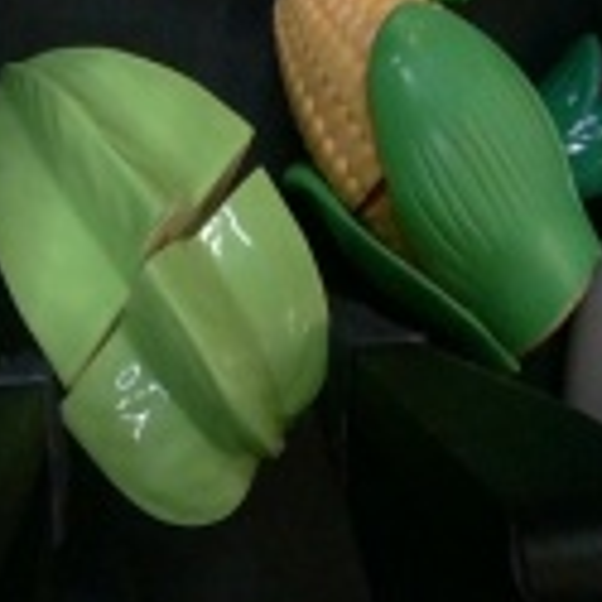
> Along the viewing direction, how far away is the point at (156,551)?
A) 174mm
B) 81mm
A) 174mm
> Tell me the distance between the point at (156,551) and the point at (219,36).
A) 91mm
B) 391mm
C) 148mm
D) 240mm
A) 91mm
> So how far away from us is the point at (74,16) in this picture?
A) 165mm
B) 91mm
A) 165mm
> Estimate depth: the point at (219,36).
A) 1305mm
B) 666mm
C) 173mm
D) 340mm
C) 173mm
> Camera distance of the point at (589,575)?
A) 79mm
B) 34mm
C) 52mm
A) 79mm
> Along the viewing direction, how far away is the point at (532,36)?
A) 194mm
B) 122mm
A) 194mm
